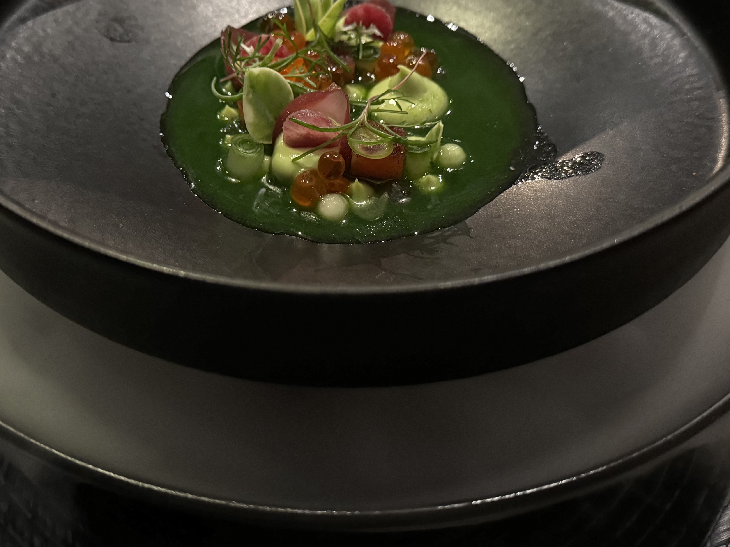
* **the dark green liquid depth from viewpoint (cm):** 33.4
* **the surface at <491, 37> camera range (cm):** 35.6
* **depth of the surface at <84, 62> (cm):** 33.7
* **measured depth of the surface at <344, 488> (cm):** 26.0
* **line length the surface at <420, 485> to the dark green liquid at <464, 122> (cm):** 10.5
